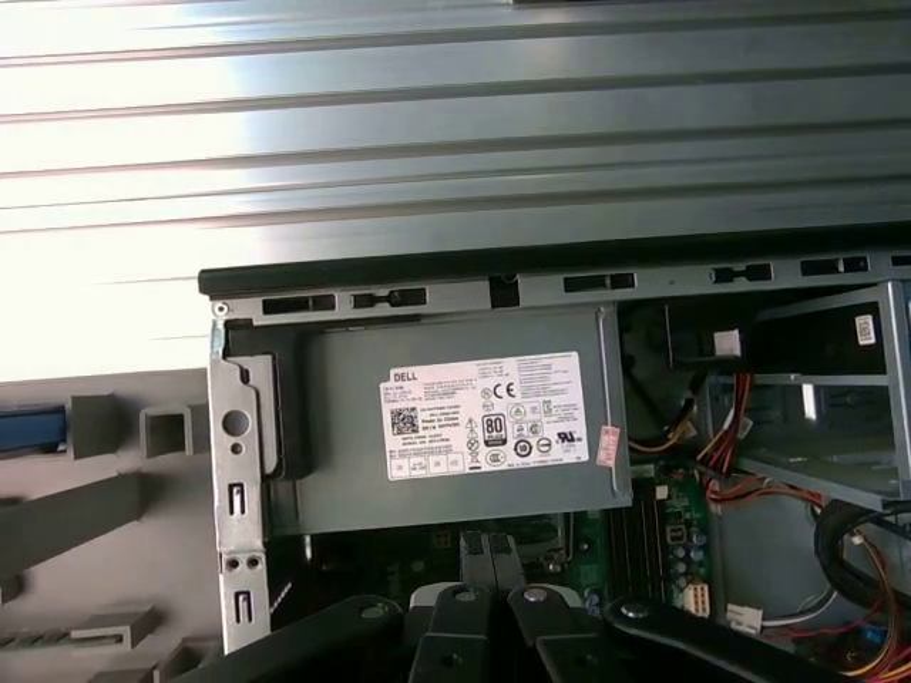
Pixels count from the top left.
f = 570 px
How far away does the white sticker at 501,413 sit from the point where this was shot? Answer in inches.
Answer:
8.5
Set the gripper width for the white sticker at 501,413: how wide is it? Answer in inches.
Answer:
1.7
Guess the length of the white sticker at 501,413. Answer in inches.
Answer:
3.0
